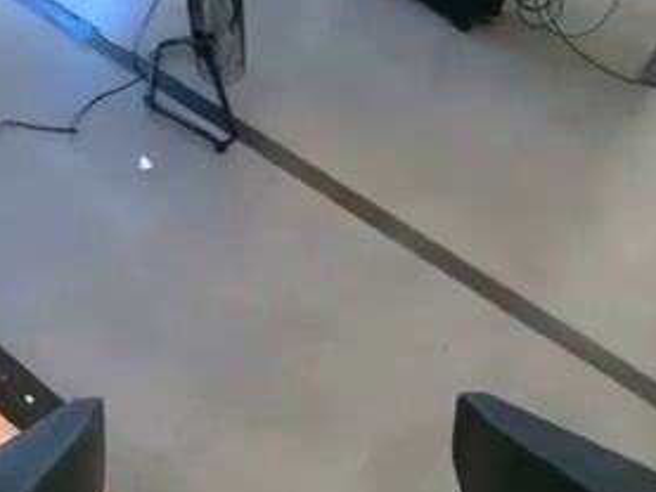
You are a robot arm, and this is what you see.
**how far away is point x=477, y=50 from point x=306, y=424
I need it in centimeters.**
Straight line: 158.7 centimeters.

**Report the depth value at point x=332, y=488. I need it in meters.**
Estimated at 1.398 meters.

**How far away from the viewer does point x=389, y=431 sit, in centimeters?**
That's 151.8 centimeters.

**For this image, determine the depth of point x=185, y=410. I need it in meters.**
It's about 1.411 meters away.

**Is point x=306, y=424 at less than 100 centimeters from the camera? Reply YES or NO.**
NO

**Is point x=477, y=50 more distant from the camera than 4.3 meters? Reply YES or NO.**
NO

